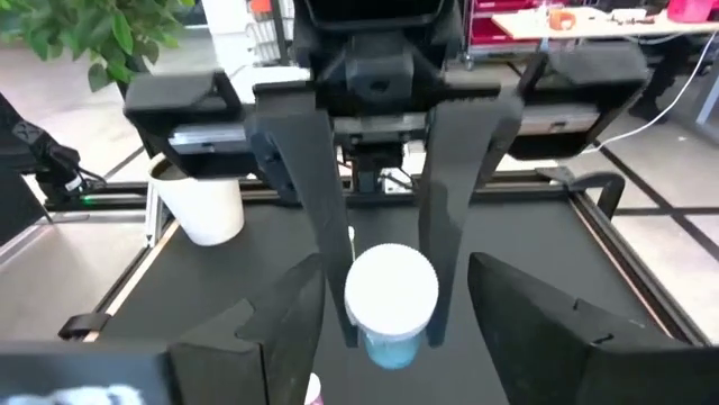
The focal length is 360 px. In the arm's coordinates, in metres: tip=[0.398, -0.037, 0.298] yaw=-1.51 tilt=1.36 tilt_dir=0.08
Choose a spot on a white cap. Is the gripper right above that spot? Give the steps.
White cap: at (390, 286)
Spot straight below the gripper: (396, 270)
Gap right in the image ≈ -0.002 m
Gap up in the image ≈ -0.004 m
Image right, in the arm's axes = (cos(yaw), sin(yaw)) = (cos(-1.51), sin(-1.51)) = (0.061, -0.998)
Image up, in the arm's axes = (-sin(yaw), cos(yaw)) = (0.998, 0.061)
Move = gap right × image right + gap up × image up = -0.002 × (0.061, -0.998) + (-0.004) × (0.998, 0.061) = (-0.004, 0.002) m
New position = tip + move = (0.398, -0.037) + (-0.004, 0.002) = (0.394, -0.035) m
Length of the move = √((-0.004)² + 0.002²) = 0.004 m
Lined up (within 0.02 m)? 0.004 < 0.02, so yes
